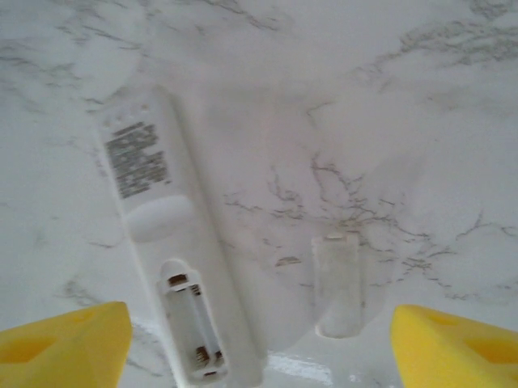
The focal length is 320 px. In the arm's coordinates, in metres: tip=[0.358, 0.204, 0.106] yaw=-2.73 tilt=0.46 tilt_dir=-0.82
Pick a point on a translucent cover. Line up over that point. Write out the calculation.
Translucent cover: pixel (336, 283)
Going straight down, the gripper lands at: (287, 258)
Offset right in the image ≈ 0.027 m
Offset up in the image ≈ -0.011 m
Image right, in the arm's axes = (cos(yaw), sin(yaw)) = (cos(-2.73), sin(-2.73)) = (-0.916, -0.400)
Image up, in the arm's axes = (-sin(yaw), cos(yaw)) = (0.400, -0.916)
Move = offset right × image right + offset up × image up = 0.027 × (-0.916, -0.400) + (-0.011) × (0.400, -0.916) = (-0.029, -0.001) m
Target = tip + move = (0.358, 0.204) + (-0.029, -0.001) = (0.329, 0.203) m
Distance to move = √((-0.029)² + (-0.001)²) = 0.029 m
Lined up before the move (within 0.02 m)? 0.029 ≥ 0.02, so no
